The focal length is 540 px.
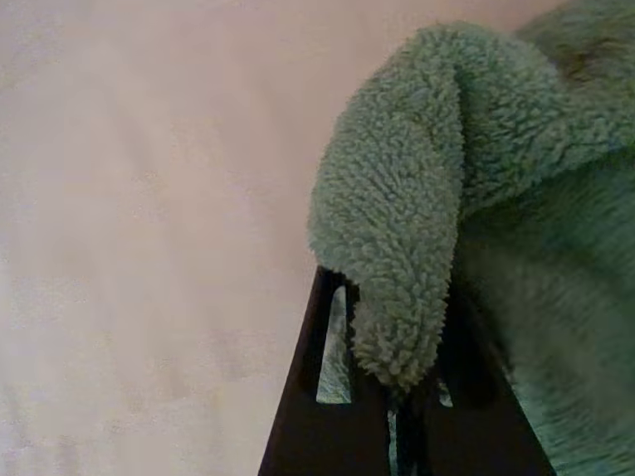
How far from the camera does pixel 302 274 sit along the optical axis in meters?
0.160

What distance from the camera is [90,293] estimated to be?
7.01 inches

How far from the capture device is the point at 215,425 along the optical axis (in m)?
0.162

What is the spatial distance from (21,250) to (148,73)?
7.5 centimetres

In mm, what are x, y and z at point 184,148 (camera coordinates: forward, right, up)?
(175, -42, 29)

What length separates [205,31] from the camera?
17.7 cm

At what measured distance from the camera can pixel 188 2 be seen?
181 millimetres

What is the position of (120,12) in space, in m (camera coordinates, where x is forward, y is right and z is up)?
(0.187, -0.066, 0.076)

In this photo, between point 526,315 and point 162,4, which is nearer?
point 526,315

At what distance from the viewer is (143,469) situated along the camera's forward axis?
166mm

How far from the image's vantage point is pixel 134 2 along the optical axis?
186 millimetres

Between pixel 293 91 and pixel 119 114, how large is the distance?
2.38 inches

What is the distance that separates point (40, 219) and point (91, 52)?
60 mm

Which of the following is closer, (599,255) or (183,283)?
(599,255)

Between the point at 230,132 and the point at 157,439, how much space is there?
0.323 ft

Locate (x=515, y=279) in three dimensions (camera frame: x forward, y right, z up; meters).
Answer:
(0.135, 0.050, -0.011)

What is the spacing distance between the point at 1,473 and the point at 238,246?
0.114 metres

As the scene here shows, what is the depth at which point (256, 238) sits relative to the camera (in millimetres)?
165

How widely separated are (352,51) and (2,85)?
0.127m

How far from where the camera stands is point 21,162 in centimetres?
19.1
